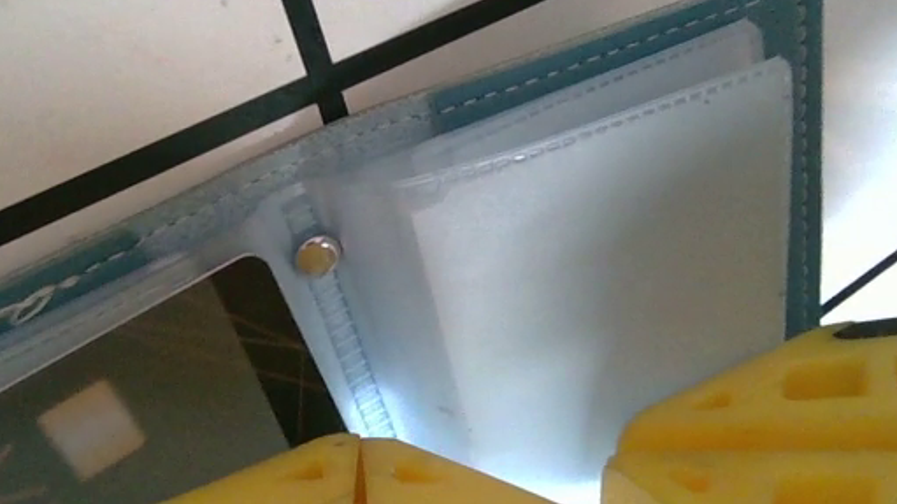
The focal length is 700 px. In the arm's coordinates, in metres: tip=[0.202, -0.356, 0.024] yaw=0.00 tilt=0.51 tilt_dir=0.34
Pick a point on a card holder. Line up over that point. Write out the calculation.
Card holder: pixel (527, 248)
Where the gripper would land: (336, 440)
Gap right in the picture: about 0.022 m
Gap up in the picture: about 0.029 m
Picture right, in the arm's axes = (cos(yaw), sin(yaw)) = (cos(0.00), sin(0.00)) = (1.000, 0.000)
Picture up, in the arm's axes = (-sin(yaw), cos(yaw)) = (0.000, 1.000)
Move = gap right * picture right + gap up * picture up = 0.022 * (1.000, 0.000) + 0.029 * (0.000, 1.000) = (0.022, 0.029) m
Goal = tip + move = (0.202, -0.356) + (0.022, 0.029) = (0.224, -0.327) m
Length of the move = sqrt(0.022^2 + 0.029^2) = 0.036 m
Lined up before moving (within 0.02 m)? 0.036 >= 0.02, so no
